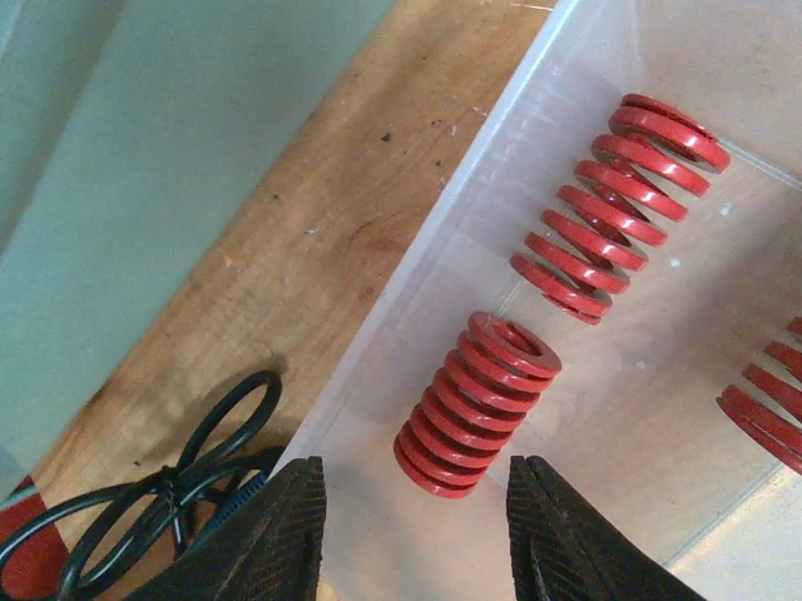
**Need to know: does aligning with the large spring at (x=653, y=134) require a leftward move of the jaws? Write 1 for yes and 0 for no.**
0

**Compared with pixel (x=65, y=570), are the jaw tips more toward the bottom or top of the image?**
top

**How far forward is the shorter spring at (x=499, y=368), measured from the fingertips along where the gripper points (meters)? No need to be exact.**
0.04

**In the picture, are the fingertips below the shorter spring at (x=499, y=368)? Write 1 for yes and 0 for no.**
1

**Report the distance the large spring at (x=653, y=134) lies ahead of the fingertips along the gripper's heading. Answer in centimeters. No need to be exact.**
5

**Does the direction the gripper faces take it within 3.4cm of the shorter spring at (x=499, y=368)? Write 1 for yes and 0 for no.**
1

